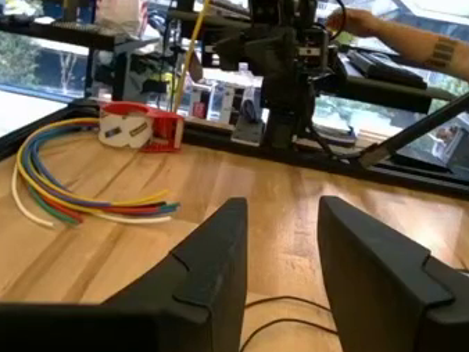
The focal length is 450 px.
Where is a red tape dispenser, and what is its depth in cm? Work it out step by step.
Pixel: (146, 128)
Opposite edges: (100, 120), (182, 134)
Size in the image = sqrt((182 - 100)^2 + (134 - 120)^2) = 83 px
Real size: about 13.0 cm
Distance = focal length * real size / size in the image = 450 * 13.0 / 83 = 70.5 cm
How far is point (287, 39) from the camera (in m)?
0.585
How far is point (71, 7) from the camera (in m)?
2.234
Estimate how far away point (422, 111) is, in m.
1.229
